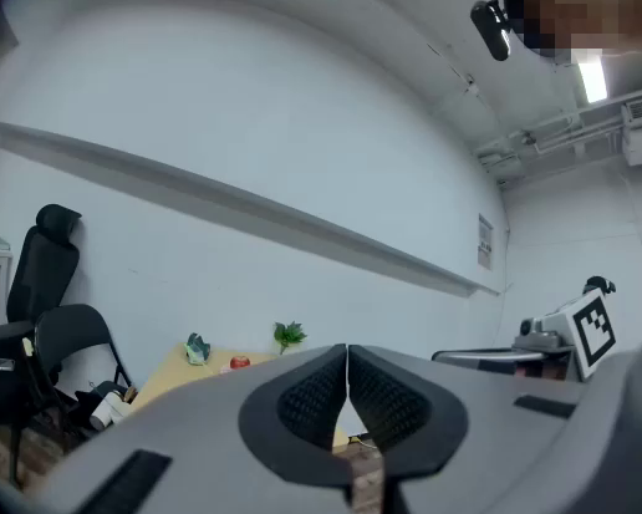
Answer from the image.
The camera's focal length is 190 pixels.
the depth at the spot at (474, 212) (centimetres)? approximately 159.8 centimetres
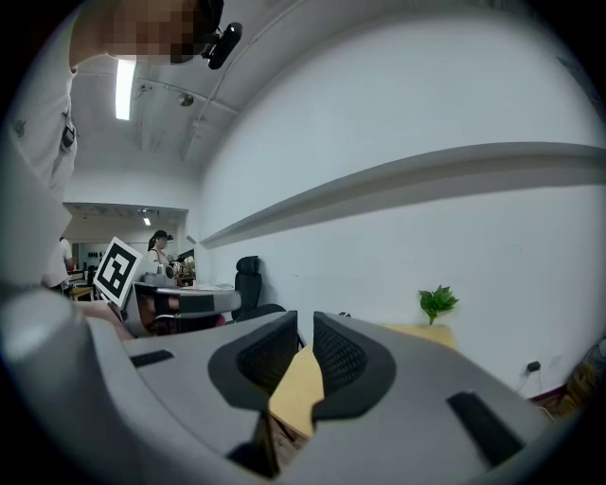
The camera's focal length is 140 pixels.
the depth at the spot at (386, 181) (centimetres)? approximately 65.3 centimetres
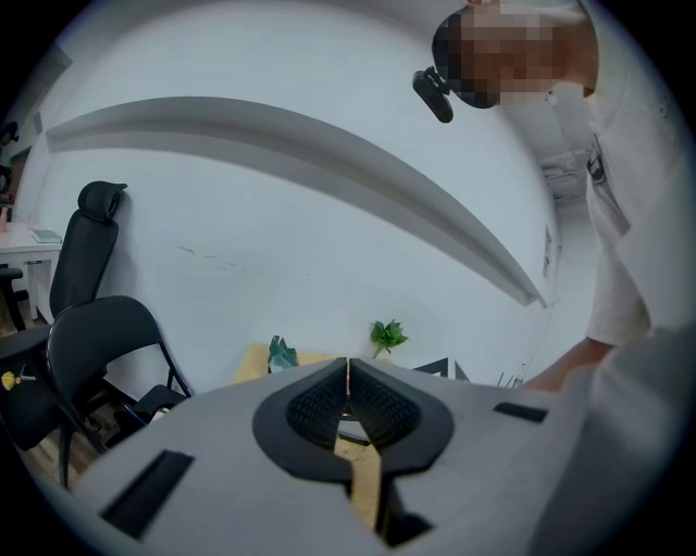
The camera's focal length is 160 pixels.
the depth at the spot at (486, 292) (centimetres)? approximately 93.8 centimetres
